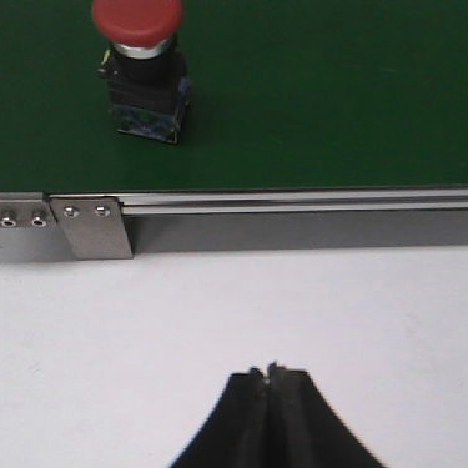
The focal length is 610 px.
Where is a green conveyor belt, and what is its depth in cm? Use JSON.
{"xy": [320, 92], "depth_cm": 34.0}
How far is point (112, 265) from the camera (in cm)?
36.6
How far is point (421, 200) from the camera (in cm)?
32.7
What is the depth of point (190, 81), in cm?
32.6
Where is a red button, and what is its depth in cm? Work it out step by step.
Position in the image: (140, 24)
Endpoints: (95, 23), (180, 23)
Size in pixels = 180 - 95 = 85 px
Actual size ≈ 3.6 cm
Depth = focal length · actual size / size in pixels = 610 · 3.6 / 85 = 25.8 cm
